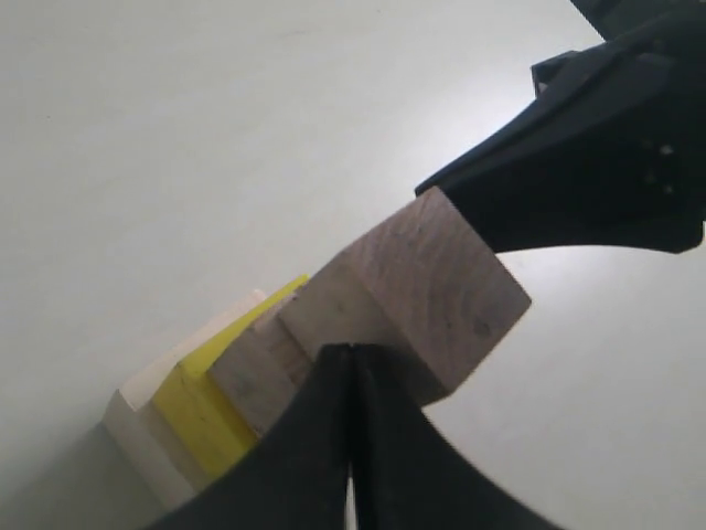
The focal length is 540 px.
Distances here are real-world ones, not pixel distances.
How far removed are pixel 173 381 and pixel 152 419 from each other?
43 millimetres

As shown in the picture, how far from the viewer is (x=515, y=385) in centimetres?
41.8

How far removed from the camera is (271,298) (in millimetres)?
204

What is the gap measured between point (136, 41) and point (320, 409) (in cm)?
38.9

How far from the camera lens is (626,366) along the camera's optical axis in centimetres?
48.5

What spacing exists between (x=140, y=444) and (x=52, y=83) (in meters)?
0.247

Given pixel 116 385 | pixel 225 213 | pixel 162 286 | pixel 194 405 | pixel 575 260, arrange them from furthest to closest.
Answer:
pixel 575 260, pixel 225 213, pixel 162 286, pixel 116 385, pixel 194 405

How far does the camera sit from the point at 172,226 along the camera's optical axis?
0.350 meters

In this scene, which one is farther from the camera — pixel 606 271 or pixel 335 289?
pixel 606 271

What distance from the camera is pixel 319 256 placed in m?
0.391

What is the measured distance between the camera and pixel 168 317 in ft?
1.059

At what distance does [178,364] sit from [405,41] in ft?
1.515

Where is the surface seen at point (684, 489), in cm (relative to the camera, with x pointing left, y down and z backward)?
(-27.4, 20.5, -45.0)

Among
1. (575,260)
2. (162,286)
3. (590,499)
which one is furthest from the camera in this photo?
(575,260)

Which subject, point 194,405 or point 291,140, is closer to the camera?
point 194,405

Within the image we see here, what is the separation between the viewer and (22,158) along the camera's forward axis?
32.5cm

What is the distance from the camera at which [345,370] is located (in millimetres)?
102

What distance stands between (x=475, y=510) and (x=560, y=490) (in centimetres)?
38.9

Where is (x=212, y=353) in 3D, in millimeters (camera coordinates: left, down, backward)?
(47, 38, -183)

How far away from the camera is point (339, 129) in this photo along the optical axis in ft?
1.497

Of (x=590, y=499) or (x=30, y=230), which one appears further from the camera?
(x=590, y=499)

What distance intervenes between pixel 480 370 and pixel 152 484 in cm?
24.3

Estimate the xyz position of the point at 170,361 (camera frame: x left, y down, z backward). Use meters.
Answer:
(0.078, 0.052, -0.236)
